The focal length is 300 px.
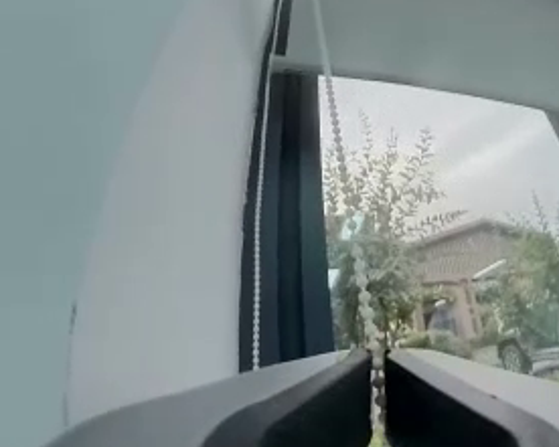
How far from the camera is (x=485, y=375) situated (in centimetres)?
7.3

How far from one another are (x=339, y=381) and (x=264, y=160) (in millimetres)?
301

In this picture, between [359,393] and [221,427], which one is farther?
[359,393]

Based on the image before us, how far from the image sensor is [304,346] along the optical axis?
302 mm

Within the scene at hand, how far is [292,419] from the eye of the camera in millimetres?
66

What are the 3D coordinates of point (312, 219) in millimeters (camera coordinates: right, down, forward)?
(39, -5, 367)

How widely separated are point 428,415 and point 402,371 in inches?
0.64

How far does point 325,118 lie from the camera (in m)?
0.446

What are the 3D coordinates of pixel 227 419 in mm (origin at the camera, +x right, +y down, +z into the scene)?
(-13, 44, 65)

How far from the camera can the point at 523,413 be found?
0.159 ft

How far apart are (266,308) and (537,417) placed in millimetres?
253

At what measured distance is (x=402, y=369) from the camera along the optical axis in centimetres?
8.6

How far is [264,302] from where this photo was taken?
0.288 m

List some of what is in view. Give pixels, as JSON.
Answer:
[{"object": "white roller blind", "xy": [509, 27]}]

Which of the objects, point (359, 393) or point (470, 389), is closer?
point (470, 389)

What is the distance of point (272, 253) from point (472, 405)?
25.9 centimetres

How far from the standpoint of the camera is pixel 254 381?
0.086 m
